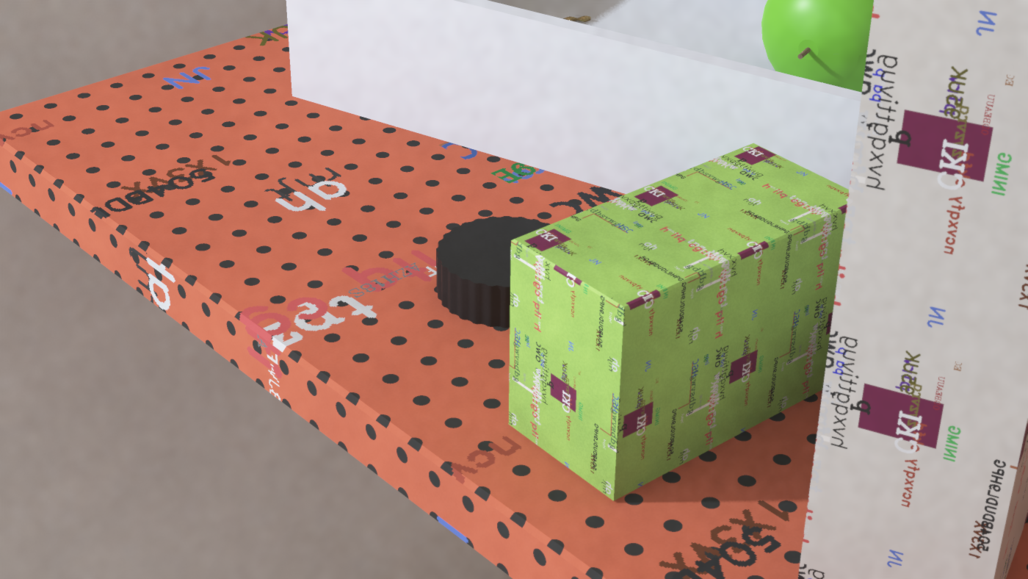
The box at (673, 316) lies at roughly 57 cm from the camera.
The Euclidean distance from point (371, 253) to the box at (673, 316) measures 21 cm.
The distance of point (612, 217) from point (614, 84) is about 17 cm.
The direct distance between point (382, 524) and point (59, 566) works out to 30 cm.
